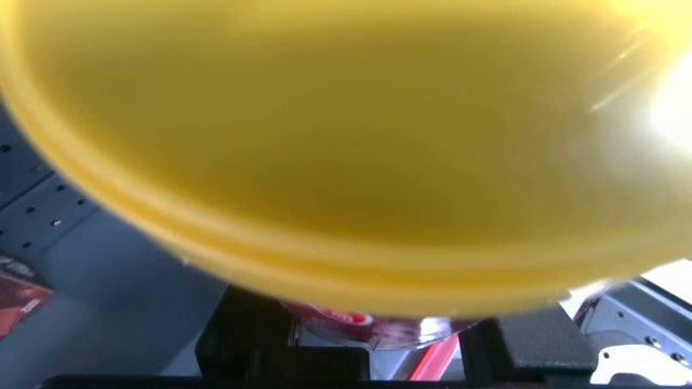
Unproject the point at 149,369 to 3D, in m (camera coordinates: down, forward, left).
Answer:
(0.123, 0.253, 0.143)

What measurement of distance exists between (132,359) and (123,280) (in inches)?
2.49

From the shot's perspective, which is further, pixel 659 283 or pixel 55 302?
pixel 659 283

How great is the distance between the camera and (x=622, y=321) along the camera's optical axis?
36.9cm

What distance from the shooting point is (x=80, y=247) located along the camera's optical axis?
30.0 centimetres

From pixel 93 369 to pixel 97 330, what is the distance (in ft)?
0.089

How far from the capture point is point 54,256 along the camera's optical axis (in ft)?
0.973

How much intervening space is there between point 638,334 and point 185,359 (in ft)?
1.397

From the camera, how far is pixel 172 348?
25.9cm

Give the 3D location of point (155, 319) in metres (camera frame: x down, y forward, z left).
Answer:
(0.094, 0.270, 0.148)

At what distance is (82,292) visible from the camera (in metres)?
0.281

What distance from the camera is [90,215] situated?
0.317 m

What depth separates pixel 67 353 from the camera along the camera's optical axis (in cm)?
25.8

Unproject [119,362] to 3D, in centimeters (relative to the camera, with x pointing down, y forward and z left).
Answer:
(12.0, 25.5, 16.6)

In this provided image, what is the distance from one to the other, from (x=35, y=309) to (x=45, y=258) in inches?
1.74

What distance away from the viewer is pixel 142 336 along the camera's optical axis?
0.865ft

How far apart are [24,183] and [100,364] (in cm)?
14.4

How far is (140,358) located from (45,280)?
0.110m

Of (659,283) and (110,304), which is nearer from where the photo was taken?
(110,304)

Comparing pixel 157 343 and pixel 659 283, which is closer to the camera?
pixel 157 343

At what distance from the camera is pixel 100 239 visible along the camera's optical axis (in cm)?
30.4
